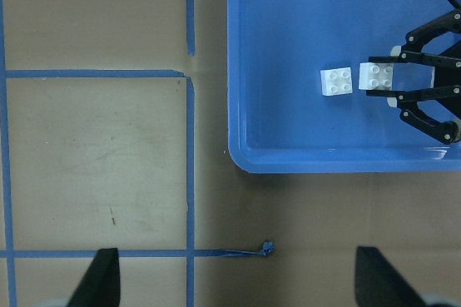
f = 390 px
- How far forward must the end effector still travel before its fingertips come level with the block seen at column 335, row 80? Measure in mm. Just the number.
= 329
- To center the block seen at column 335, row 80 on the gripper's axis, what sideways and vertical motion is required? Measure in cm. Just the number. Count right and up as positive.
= (+14, +6)
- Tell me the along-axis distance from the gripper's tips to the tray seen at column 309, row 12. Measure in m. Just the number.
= 0.35
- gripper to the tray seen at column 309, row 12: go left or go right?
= right
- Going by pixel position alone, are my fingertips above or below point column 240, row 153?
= below
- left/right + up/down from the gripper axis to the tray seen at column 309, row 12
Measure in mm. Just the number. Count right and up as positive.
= (+113, +147)
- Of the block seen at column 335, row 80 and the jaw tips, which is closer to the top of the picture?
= the block seen at column 335, row 80
